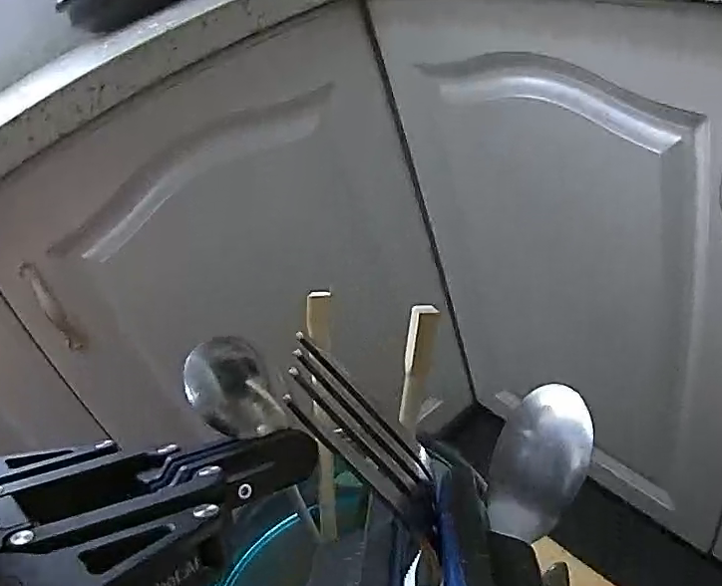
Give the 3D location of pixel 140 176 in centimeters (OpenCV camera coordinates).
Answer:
(-21.3, -11.3, 55.8)

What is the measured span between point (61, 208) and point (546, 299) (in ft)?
1.688

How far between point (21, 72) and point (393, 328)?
0.759 m

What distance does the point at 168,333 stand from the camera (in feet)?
2.088

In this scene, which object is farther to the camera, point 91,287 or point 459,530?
point 91,287

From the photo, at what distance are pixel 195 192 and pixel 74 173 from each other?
0.421 feet

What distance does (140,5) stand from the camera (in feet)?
2.509

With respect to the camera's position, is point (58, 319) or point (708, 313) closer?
point (708, 313)

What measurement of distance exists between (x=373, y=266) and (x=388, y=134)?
16.7cm

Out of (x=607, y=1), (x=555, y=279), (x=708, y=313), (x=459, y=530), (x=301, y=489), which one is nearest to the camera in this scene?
(x=459, y=530)

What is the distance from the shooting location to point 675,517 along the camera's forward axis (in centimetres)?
67.7

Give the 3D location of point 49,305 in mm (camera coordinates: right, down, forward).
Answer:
(-298, 8, 535)

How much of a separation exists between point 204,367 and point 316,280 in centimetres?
51.0

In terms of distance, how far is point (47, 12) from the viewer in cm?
87.7

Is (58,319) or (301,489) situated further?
(58,319)

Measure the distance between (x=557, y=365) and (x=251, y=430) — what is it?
58.1 centimetres

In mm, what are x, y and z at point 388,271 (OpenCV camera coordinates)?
(35, -27, 788)

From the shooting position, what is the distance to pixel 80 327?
572mm

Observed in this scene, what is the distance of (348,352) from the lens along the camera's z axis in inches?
31.53

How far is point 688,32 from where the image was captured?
340 millimetres

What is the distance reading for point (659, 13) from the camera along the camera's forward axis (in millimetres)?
350

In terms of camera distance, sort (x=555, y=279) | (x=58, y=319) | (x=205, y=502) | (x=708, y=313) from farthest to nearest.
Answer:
(x=555, y=279)
(x=58, y=319)
(x=708, y=313)
(x=205, y=502)

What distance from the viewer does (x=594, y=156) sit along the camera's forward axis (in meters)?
0.486
